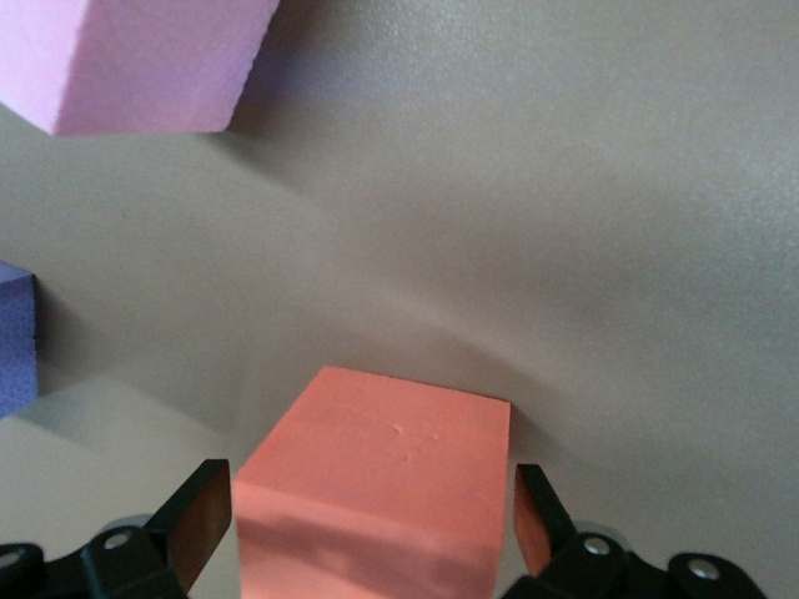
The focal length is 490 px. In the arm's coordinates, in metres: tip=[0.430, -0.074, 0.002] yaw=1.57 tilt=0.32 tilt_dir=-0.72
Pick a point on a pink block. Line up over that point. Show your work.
Pink block: pixel (370, 496)
Spot straight below the gripper: (380, 470)
Offset right in the image ≈ 0.014 m (measured in the arm's xy plane; from this camera angle, the point appears left of the landing spot)
Offset up in the image ≈ 0.036 m (measured in the arm's xy plane; from this camera angle, the point appears below the landing spot)
Image right, in the arm's axes = (cos(yaw), sin(yaw)) = (cos(1.57), sin(1.57)) = (0.001, 1.000)
Image up, in the arm's axes = (-sin(yaw), cos(yaw)) = (-1.000, 0.001)
Move = offset right × image right + offset up × image up = 0.014 × (0.001, 1.000) + 0.036 × (-1.000, 0.001) = (-0.036, 0.014) m
New position = tip + move = (0.430, -0.074) + (-0.036, 0.014) = (0.394, -0.060) m
Distance to move = √((-0.036)² + 0.014²) = 0.039 m
Lined up already (within 0.02 m)? 0.039 ≥ 0.02, so no
